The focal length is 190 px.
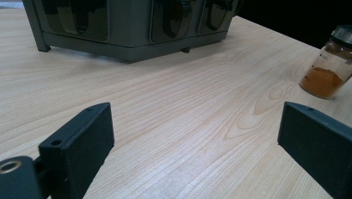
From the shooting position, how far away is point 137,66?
0.32 m

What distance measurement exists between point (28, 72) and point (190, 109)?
0.23 meters

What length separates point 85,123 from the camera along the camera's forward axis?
0.07m

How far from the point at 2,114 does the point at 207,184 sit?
8.80 inches

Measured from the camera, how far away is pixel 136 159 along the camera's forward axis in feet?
0.59

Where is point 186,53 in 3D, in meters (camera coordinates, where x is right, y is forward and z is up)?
(0.023, 0.389, 0.097)

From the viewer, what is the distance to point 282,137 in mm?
98

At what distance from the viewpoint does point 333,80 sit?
30.7cm

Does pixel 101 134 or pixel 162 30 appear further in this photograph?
pixel 162 30

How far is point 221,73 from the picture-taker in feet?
1.13

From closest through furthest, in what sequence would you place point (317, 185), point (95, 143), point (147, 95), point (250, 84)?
point (95, 143)
point (317, 185)
point (147, 95)
point (250, 84)

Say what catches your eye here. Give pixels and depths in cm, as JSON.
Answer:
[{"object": "small spice jar", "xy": [331, 62], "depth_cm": 30.1}]

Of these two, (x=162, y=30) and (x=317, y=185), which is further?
(x=162, y=30)

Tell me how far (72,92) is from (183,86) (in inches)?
6.09

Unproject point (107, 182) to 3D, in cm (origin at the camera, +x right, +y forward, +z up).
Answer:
(-5.9, 16.1, -7.1)

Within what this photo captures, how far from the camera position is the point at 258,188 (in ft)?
0.58

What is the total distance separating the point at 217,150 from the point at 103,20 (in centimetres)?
23.1

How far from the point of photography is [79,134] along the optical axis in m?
0.07
